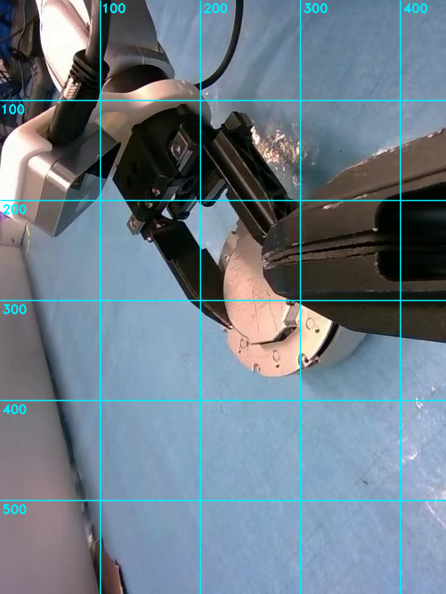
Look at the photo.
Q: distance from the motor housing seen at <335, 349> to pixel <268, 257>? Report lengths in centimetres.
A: 9.5 cm
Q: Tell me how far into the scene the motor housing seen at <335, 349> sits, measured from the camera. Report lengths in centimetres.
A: 17.2 cm
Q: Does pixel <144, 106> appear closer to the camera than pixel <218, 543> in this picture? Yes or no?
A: Yes
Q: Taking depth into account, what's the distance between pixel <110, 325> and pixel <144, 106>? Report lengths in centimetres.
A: 32.3 cm
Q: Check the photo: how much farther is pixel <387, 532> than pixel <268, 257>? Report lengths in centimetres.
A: 9.1 cm
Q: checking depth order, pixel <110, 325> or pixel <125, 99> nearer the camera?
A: Pixel <125, 99>
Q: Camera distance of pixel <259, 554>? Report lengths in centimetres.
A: 24.4 cm
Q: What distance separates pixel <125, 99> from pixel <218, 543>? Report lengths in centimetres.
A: 29.9 cm
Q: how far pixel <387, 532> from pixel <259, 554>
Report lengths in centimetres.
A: 10.1 cm
